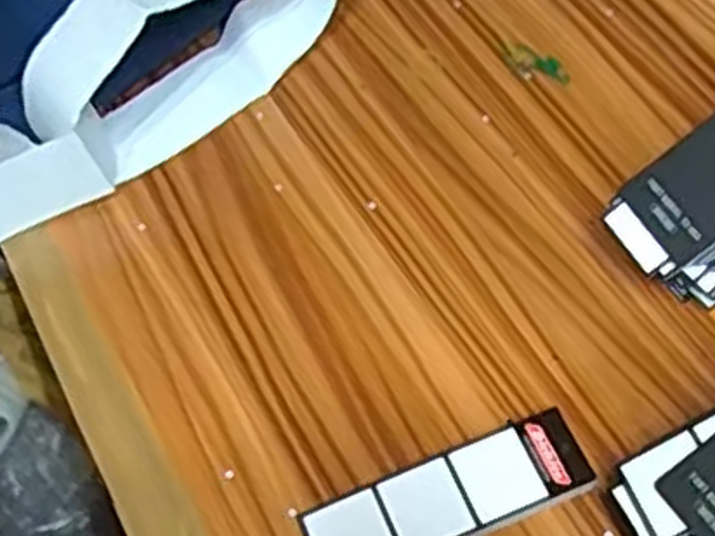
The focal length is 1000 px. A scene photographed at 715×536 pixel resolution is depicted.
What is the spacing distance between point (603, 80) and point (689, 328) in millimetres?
168

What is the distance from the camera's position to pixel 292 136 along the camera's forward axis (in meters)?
0.54

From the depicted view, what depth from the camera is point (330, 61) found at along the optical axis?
567 mm

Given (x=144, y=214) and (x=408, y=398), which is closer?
(x=408, y=398)

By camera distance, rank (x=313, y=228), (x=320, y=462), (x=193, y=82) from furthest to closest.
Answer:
(x=193, y=82)
(x=313, y=228)
(x=320, y=462)

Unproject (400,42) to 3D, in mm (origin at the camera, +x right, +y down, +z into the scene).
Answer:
(25, -125, 568)

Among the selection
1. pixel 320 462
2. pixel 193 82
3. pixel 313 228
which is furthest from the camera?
pixel 193 82

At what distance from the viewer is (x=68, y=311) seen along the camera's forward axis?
0.49 metres

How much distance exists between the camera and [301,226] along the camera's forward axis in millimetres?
511

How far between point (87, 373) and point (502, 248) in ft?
0.67

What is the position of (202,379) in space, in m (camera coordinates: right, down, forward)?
(-0.070, 0.051, 0.462)

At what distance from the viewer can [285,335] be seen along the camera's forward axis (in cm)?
47.5

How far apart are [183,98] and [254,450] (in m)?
0.22

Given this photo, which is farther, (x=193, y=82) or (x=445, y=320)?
(x=193, y=82)

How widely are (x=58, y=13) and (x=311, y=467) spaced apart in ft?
0.86

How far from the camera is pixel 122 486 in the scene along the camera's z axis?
440mm

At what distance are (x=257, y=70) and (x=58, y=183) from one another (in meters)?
0.13

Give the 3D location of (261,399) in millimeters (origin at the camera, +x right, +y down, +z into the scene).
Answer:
(-43, 60, 455)

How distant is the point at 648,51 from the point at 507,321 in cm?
20.4

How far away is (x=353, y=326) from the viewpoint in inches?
18.72

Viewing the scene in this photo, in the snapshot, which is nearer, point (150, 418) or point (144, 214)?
point (150, 418)

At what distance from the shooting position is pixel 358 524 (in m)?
0.41

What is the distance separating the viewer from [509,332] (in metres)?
0.46
